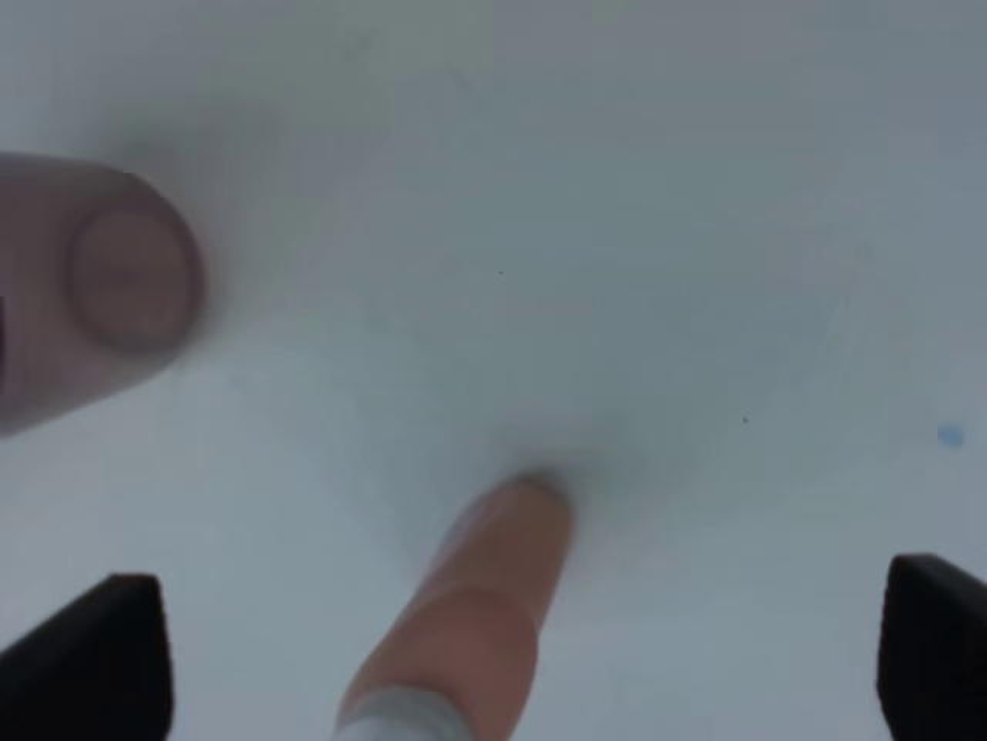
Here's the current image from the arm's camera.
Q1. how much to nudge the hand left or right for the small pink bottle at (111, 332)
1) 3.9 inches to the right 2) 3.9 inches to the left
A1. 2

Q2. How much reach is still needed along the approach axis to get level with the small pink bottle at (111, 332)?
1) 4.8 inches 2) 15.6 inches 3) 8.7 inches 4) 2.7 inches
A2. 1

